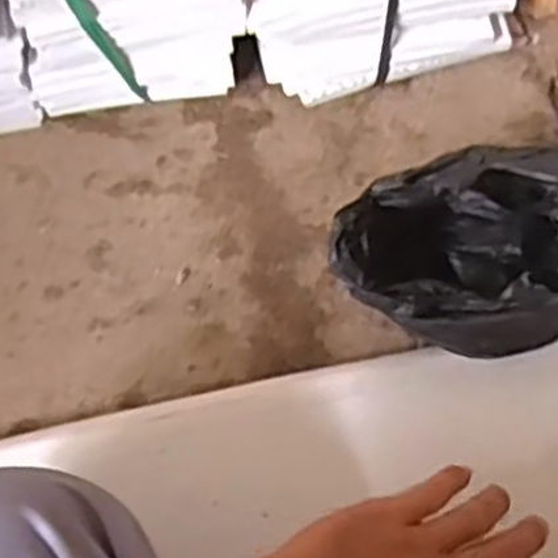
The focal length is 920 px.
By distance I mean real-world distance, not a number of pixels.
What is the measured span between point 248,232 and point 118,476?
0.20 m

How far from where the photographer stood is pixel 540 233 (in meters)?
0.65

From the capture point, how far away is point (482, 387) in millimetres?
591

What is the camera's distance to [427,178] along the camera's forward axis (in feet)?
1.96

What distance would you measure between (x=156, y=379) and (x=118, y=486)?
8.3 centimetres

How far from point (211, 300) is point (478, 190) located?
0.691ft

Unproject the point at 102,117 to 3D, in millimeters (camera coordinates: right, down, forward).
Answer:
(-139, -128, 740)

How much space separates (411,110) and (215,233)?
0.18 meters

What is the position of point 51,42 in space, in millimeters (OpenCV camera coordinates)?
(-159, -166, 657)

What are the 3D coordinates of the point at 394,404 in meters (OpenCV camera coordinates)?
(0.076, 0.082, 0.601)

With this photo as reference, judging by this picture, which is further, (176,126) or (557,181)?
(176,126)

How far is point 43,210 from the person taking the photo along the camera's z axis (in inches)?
28.25

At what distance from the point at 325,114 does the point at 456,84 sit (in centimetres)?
10.8

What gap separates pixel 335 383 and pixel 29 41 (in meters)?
0.32

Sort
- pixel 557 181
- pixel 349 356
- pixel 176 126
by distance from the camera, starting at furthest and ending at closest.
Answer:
1. pixel 176 126
2. pixel 349 356
3. pixel 557 181

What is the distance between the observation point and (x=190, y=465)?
61.2 cm

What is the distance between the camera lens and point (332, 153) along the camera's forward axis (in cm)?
71.2

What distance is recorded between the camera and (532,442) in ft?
1.89

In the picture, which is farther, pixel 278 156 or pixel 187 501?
pixel 278 156

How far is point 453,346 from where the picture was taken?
588 millimetres

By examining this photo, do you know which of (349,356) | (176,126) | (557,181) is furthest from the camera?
(176,126)

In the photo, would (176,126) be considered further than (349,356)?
Yes

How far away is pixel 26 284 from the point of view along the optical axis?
2.291ft
